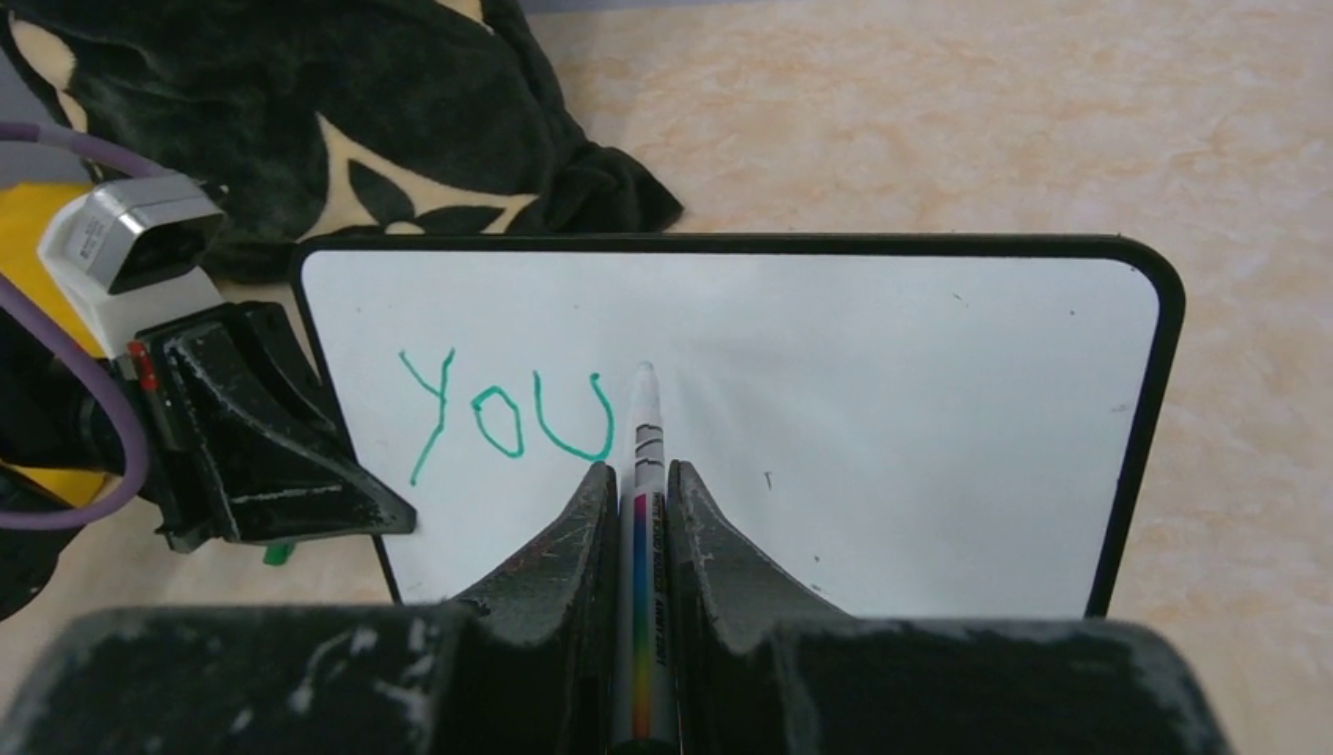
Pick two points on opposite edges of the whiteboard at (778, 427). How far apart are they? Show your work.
Physical size ≈ 29.1 cm
Edges: (348, 427), (1151, 427)
Size in the image = 1151 - 348 = 803 px
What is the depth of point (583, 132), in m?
0.510
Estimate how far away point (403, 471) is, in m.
0.294
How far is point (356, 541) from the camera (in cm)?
40.4
